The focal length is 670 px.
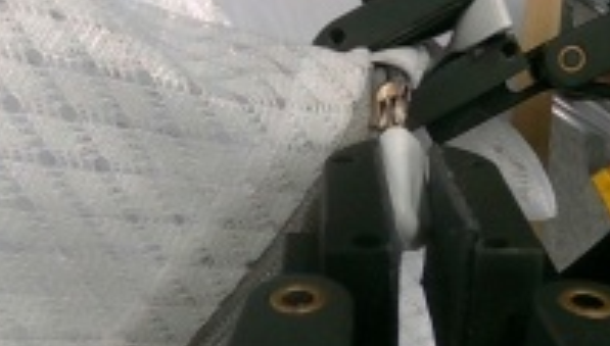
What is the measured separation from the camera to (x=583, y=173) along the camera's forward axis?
1.275m

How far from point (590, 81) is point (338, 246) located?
7.3 centimetres

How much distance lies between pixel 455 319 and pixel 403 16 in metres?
0.067

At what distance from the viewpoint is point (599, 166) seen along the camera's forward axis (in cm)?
130.1

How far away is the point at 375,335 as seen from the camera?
82 millimetres

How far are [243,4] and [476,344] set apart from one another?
141 mm

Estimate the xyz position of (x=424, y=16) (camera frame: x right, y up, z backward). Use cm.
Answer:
(2.3, 3.0, -12.7)

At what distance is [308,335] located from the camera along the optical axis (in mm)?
68

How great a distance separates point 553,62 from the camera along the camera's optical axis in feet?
0.407

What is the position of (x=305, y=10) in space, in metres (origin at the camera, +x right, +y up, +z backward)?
(0.001, 0.049, -0.205)

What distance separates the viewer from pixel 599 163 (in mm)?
1309

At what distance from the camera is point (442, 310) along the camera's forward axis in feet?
0.292

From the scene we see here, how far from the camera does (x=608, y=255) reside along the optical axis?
1.142ft

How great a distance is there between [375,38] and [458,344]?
0.069 metres

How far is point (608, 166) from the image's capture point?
1.298 metres

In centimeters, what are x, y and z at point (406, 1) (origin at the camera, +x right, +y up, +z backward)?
(1.9, 3.2, -12.8)

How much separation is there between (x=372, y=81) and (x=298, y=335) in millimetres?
73
